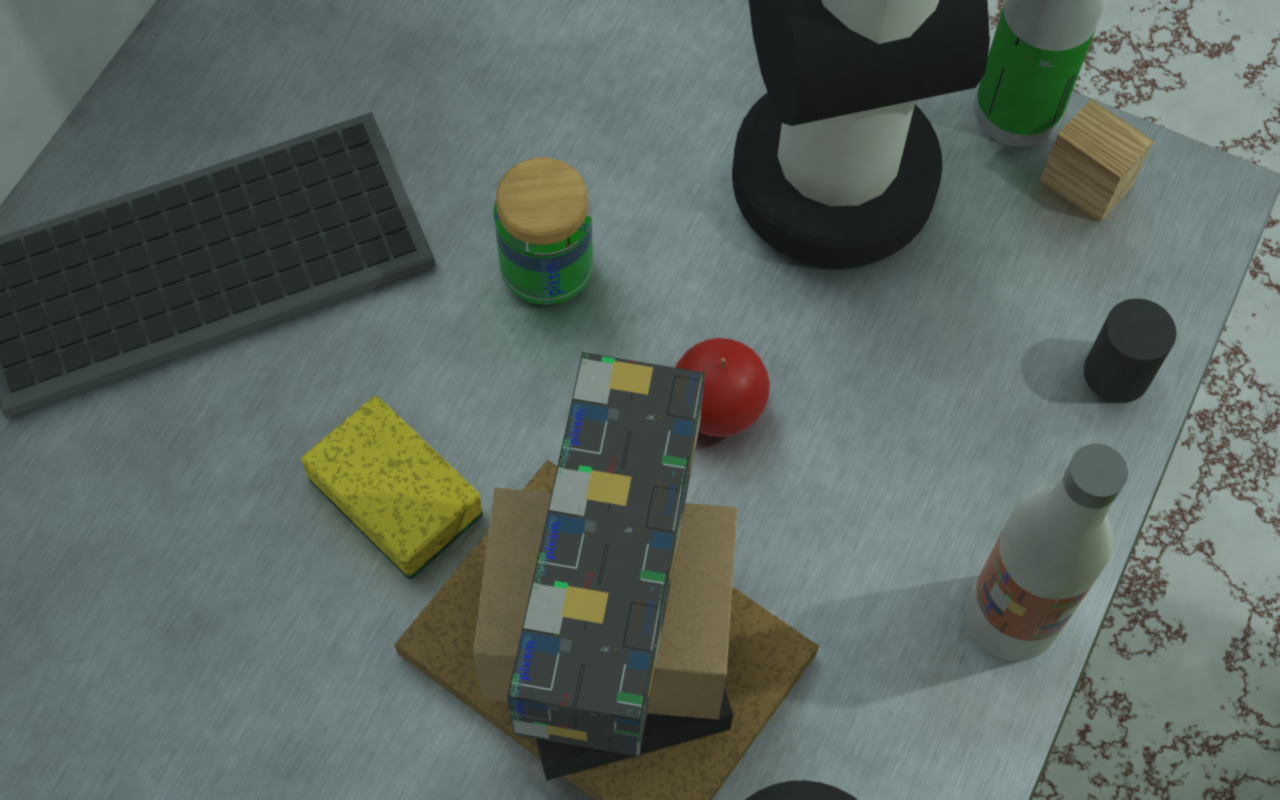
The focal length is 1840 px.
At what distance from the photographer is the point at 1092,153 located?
124.4cm

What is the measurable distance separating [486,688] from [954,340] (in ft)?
1.349

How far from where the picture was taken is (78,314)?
123.2 cm

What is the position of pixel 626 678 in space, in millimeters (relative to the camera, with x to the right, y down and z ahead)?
(-7, 140, 923)

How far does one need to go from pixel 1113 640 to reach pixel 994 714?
33.22 inches

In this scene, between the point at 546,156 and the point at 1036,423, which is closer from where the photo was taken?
the point at 1036,423

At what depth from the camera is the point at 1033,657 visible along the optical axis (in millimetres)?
1149

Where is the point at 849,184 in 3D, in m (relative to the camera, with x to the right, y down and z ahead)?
(0.140, -0.144, 1.227)

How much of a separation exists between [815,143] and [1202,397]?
1014mm

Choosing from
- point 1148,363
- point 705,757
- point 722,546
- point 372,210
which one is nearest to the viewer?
point 722,546

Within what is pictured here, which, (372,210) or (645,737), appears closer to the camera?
(645,737)

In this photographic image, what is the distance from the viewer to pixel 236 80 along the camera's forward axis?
4.371 ft

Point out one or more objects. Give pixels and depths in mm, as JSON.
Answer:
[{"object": "jar", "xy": [544, 231], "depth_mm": 1171}, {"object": "sponge", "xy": [393, 486], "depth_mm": 1159}]

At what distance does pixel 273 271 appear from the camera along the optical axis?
1.245 metres

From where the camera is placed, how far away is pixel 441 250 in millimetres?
1273

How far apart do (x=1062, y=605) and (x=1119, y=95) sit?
131.2 centimetres

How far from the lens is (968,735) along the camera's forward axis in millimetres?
1129

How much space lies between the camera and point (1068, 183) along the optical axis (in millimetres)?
1282
